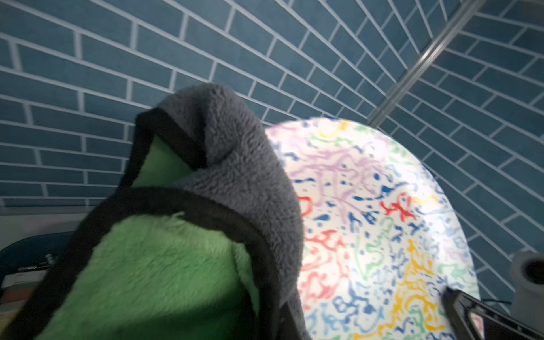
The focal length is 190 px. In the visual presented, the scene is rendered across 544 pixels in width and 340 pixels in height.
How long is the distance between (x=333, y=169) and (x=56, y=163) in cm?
48.4

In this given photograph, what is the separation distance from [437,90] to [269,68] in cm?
52.9

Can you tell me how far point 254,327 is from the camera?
0.209 ft

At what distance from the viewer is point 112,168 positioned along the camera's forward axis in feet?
1.34

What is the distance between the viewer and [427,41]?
513 millimetres

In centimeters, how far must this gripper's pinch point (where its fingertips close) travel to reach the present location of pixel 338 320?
9.5

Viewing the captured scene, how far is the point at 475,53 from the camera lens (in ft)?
1.67

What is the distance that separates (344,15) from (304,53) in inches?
3.88

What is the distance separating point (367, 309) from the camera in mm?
162

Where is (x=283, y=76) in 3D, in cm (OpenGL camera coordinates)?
(3.8, 21.6, -41.8)

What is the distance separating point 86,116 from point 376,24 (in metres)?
0.60

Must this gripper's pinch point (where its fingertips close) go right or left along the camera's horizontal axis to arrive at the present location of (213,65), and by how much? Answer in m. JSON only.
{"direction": "left", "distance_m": 0.097}

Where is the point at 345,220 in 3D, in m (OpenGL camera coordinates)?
(0.067, -0.031, -0.162)

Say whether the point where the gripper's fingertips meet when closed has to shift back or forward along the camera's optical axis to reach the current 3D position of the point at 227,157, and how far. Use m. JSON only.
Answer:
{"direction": "back", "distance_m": 0.024}

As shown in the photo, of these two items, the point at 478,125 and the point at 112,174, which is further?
the point at 478,125

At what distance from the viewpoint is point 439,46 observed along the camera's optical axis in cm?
53.6

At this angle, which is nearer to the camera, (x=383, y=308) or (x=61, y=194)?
(x=383, y=308)

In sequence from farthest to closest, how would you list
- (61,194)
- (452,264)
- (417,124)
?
(417,124) → (61,194) → (452,264)

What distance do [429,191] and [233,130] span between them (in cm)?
22.1

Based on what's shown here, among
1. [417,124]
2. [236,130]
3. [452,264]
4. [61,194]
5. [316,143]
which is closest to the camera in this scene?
[236,130]

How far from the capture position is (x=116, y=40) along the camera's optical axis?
270 millimetres

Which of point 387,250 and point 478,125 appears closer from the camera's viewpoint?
point 387,250

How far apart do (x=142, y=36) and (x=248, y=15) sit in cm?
16.9

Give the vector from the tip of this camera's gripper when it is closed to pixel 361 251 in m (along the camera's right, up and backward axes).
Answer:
(0.084, -0.007, -0.071)

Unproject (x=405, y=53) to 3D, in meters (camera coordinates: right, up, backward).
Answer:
(0.375, 0.322, -0.512)

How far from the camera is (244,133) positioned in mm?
75

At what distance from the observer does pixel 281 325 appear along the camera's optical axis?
0.06 m
